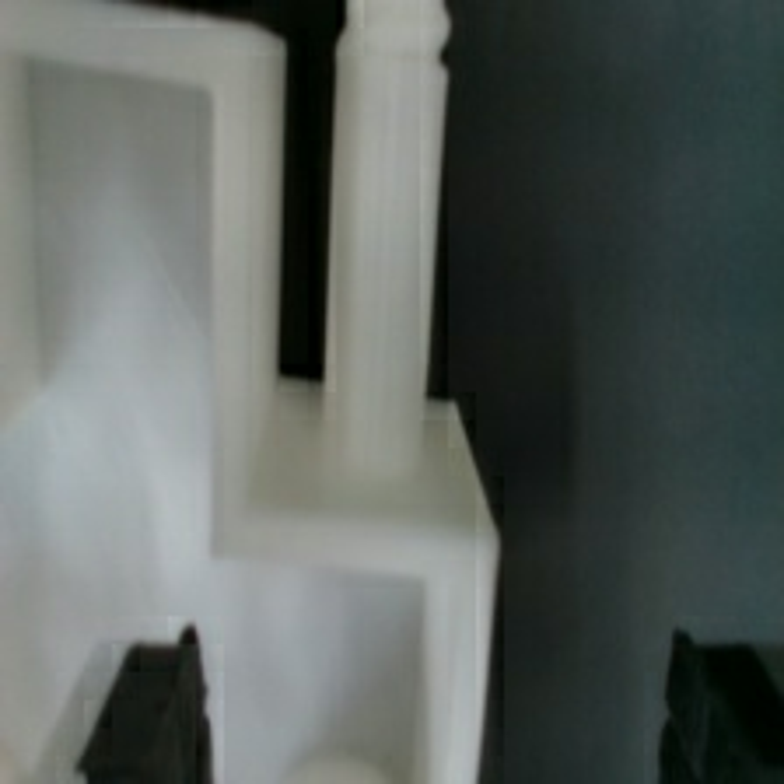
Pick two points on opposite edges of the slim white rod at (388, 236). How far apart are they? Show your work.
Actual size: about 1.3 cm
Opposite edges: (333, 233), (434, 239)
Size in the image = sqrt((434 - 333)^2 + (239 - 233)^2) = 101 px
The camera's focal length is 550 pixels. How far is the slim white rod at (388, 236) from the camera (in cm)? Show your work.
Depth = focal length * actual size / size in the image = 550 * 1.3 / 101 = 7.1 cm
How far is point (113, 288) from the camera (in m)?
0.086
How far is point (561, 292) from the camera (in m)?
0.095
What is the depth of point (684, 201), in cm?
9.4
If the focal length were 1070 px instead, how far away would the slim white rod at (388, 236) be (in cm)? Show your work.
Depth = focal length * actual size / size in the image = 1070 * 1.3 / 101 = 13.8 cm
